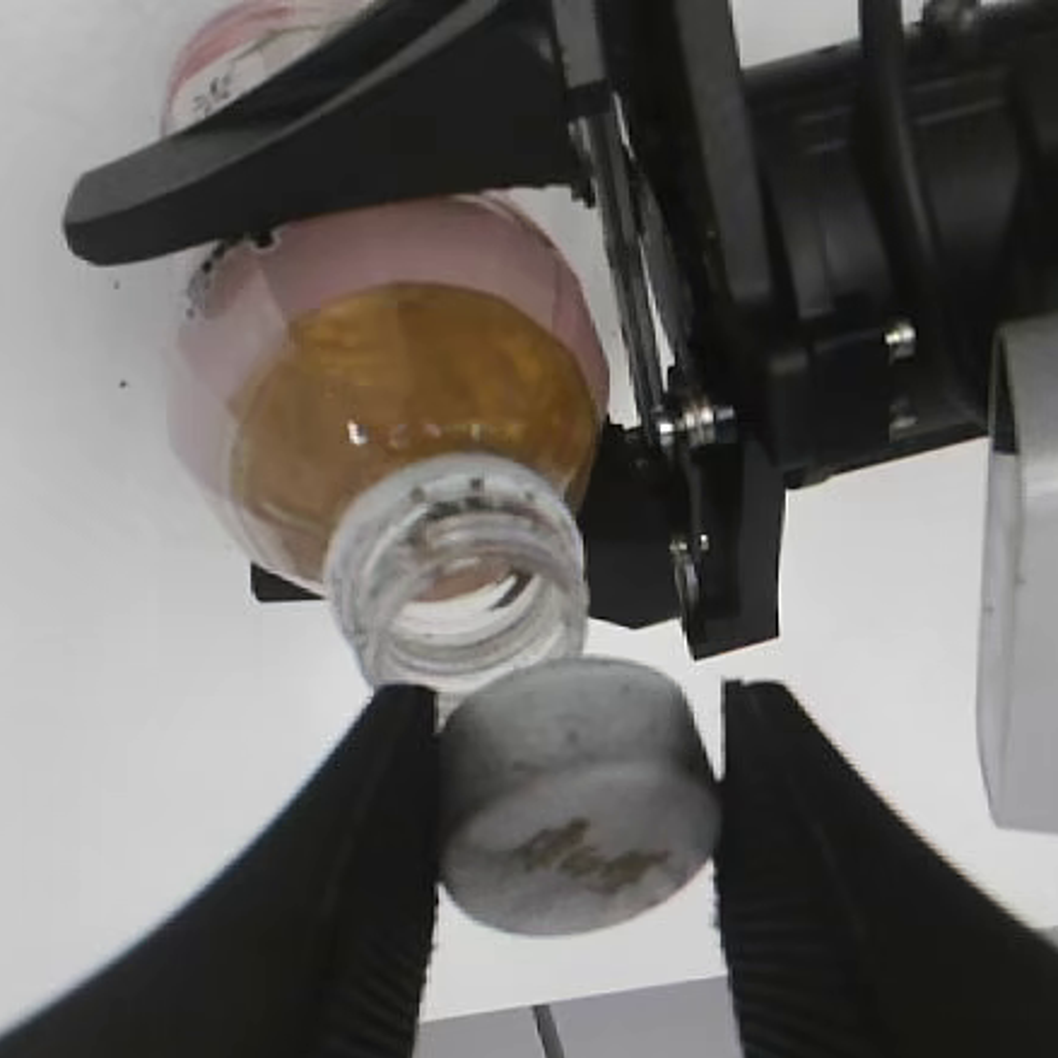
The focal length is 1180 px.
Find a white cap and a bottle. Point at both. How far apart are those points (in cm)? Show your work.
White cap: at (572, 798), depth ≈ 10.5 cm
Bottle: at (410, 410), depth ≈ 13.6 cm
Difference across the image ≈ 4.2 cm
Depth difference = 13.6 - 10.5 = 3.1 cm
Straight-line distance = √(difference across the image² + depth difference²) = √(4.2² + 3.1²) = 5.2 cm
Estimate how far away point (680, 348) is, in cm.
16.6
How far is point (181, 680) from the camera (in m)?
0.382
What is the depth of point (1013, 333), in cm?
11.2
